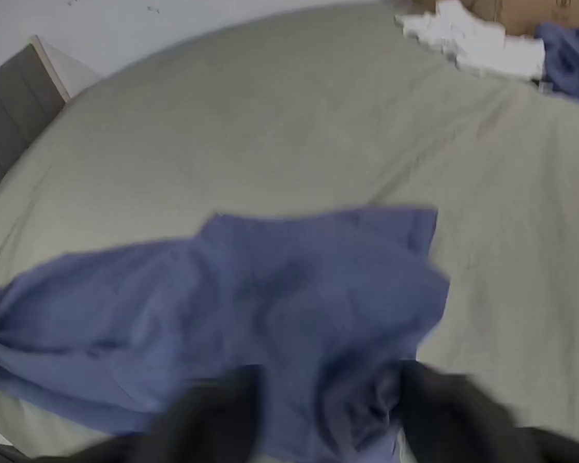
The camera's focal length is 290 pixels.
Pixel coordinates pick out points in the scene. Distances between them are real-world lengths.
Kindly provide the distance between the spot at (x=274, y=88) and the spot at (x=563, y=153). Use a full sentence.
A straight line from the spot at (x=274, y=88) to the spot at (x=563, y=153) would be 40.0 cm long.
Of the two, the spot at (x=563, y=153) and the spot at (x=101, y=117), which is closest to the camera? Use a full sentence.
Checking the spot at (x=563, y=153) against the spot at (x=101, y=117), the one with less depth is the spot at (x=563, y=153).
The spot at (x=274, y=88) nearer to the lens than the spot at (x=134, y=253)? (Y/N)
N
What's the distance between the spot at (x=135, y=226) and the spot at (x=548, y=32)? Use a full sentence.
A straight line from the spot at (x=135, y=226) to the spot at (x=548, y=32) would be 66.5 cm long.
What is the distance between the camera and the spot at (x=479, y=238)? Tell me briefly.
The spot at (x=479, y=238) sits 19.2 cm from the camera.
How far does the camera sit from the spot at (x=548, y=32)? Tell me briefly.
The depth of the spot at (x=548, y=32) is 27.4 cm.
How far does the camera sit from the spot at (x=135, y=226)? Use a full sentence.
Seen from the camera, the spot at (x=135, y=226) lies at a depth of 29.8 cm.
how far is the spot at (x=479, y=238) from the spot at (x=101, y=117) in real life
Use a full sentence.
The spot at (x=479, y=238) lies at a distance from the spot at (x=101, y=117) of about 78.3 cm.
